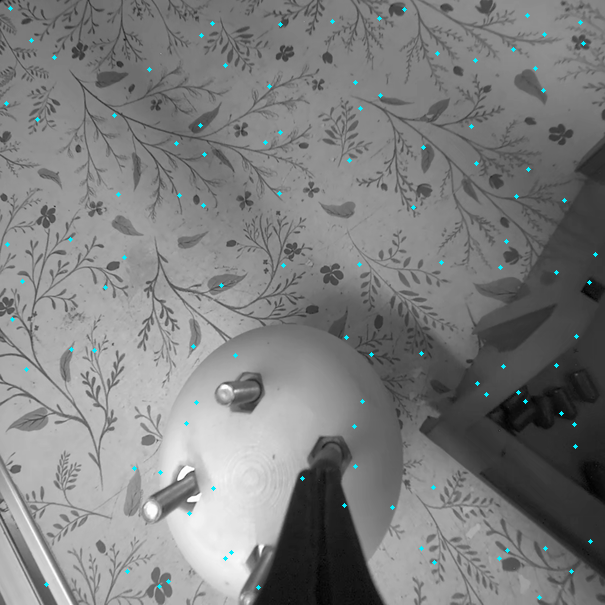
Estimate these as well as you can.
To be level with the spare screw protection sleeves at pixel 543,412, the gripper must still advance 97 millimeters.
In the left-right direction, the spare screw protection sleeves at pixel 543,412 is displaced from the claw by 137 millimeters right.
